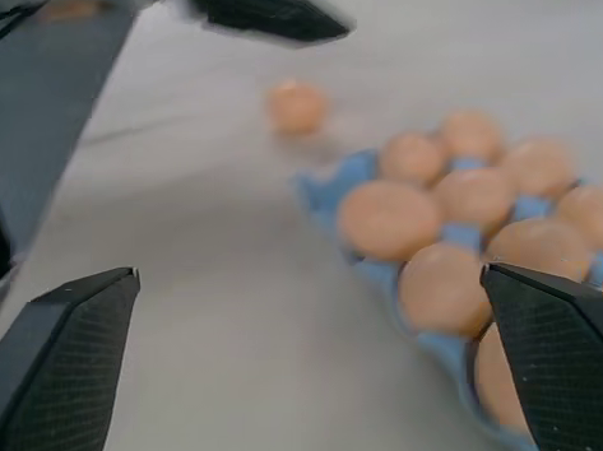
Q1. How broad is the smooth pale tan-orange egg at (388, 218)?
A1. 1.9 inches

